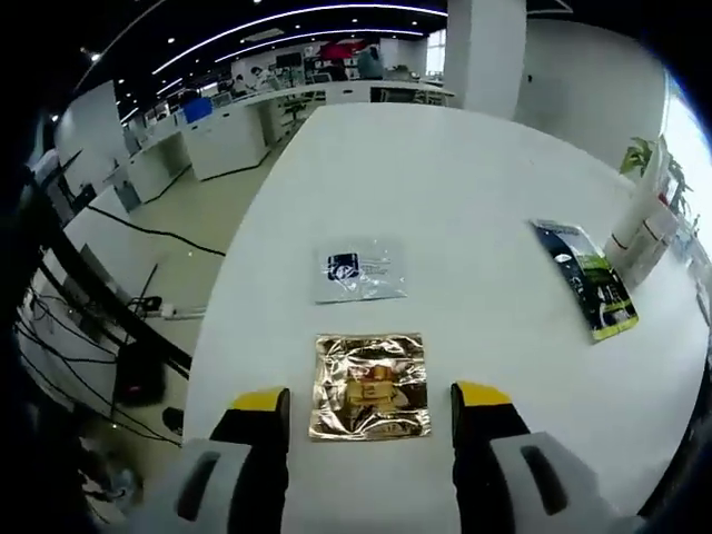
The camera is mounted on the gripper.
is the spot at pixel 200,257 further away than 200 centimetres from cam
No
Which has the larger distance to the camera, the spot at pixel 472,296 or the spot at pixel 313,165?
spot at pixel 313,165
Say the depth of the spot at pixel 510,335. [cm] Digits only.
13.9
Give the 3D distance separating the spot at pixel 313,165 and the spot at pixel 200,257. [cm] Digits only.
137.2
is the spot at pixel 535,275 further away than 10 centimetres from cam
Yes
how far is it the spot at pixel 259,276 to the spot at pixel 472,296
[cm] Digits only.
16.5
